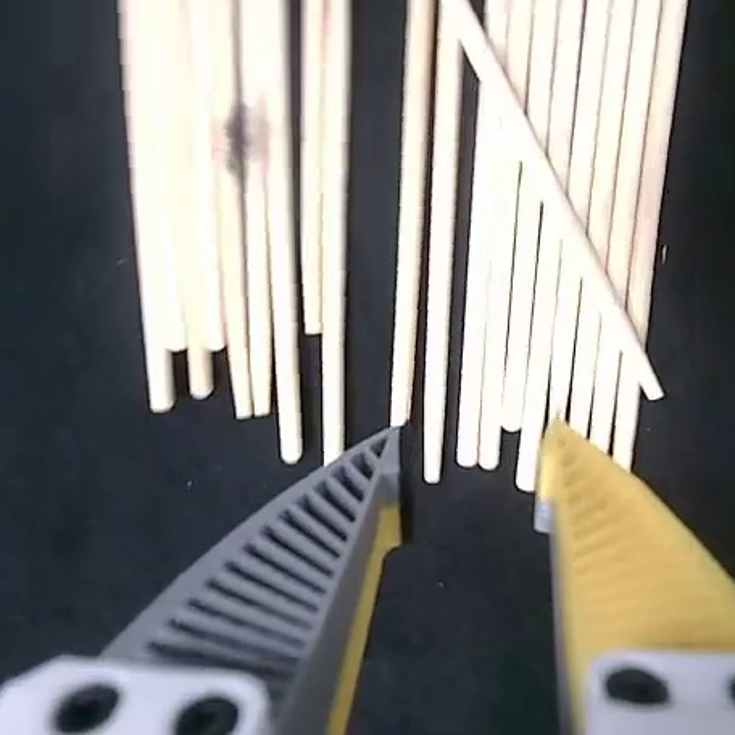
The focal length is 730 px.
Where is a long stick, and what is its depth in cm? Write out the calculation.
Location: (450, 57)
Edge pixels: (433, 482), (450, 35)
Apparent size = √((450 − 433)² + (482 − 35)²) = 447 px
Real size ≈ 11.6 cm
Depth = focal length × real size / apparent size = 730 × 11.6 / 447 = 18.9 cm
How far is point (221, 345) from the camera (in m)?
0.197
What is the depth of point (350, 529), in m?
0.104
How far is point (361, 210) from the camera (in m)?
0.188
